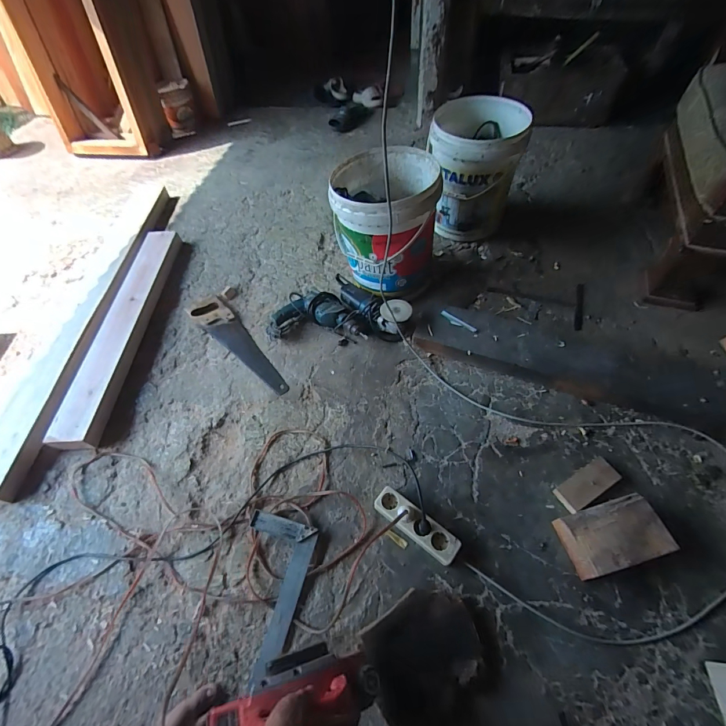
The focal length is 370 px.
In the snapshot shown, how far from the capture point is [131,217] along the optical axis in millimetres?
1574

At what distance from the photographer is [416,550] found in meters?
0.813

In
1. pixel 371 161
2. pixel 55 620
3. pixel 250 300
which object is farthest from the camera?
pixel 250 300

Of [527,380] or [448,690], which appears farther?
[527,380]

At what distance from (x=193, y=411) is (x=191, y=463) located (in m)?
0.160

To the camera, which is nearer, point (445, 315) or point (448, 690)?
point (448, 690)

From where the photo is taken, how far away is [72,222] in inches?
63.06

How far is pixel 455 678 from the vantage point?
68.7 cm

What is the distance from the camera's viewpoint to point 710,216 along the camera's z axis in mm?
916

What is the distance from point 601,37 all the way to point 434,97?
29.79 inches

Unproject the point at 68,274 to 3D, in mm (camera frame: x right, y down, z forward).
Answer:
(-1150, -345, 1439)

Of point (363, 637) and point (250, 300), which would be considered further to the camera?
point (250, 300)

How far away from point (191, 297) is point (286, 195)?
0.663m

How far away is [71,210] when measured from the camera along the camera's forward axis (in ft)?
5.457

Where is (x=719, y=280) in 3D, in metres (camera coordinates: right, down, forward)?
(1.175, -0.272, 1.215)

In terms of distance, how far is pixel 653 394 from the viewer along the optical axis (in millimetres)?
918

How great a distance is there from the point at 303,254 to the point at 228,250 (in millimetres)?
307

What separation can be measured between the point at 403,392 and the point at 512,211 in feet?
3.063

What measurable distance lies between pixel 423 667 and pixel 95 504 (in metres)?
0.852

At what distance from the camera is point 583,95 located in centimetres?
172.3

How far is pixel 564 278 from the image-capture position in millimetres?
1232

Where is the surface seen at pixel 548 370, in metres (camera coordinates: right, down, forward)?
(0.495, 0.019, 0.986)

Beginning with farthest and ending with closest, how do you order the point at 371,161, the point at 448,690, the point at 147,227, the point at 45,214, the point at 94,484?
the point at 45,214
the point at 147,227
the point at 371,161
the point at 94,484
the point at 448,690
